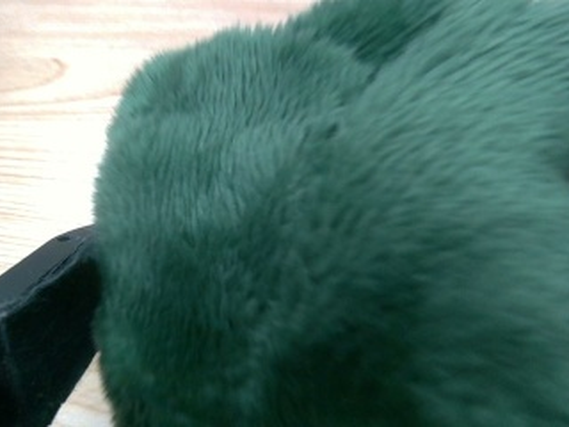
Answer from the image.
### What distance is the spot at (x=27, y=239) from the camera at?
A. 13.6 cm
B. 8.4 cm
A

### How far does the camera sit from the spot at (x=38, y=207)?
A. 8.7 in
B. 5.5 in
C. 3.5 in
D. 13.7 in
B

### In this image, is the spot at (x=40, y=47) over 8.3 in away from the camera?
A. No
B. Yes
A

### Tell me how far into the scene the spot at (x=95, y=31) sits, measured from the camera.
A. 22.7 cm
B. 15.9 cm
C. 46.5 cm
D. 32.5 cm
B

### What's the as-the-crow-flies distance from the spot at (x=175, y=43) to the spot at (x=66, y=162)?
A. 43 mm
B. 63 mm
B

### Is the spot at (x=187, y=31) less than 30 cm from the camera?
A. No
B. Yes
B

